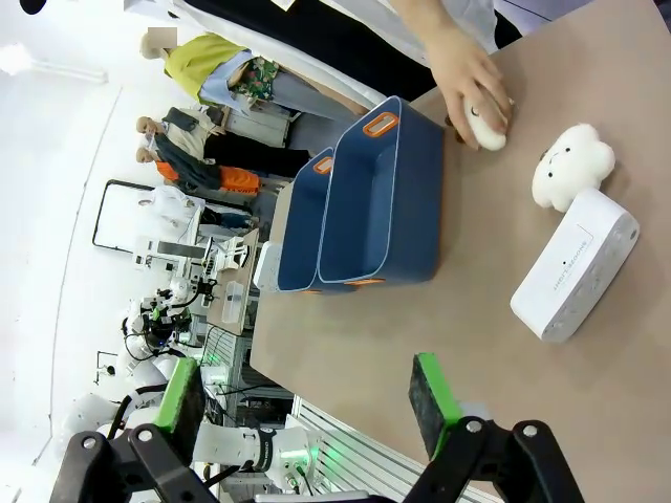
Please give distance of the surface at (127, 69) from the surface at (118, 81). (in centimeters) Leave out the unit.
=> 25
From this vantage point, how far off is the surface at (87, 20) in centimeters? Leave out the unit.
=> 251
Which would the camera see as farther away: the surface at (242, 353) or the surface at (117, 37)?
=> surface at (117, 37)
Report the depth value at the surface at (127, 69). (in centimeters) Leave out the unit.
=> 321
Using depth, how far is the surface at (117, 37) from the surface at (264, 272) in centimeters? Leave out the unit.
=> 338
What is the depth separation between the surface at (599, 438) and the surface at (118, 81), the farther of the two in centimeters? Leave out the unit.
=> 311
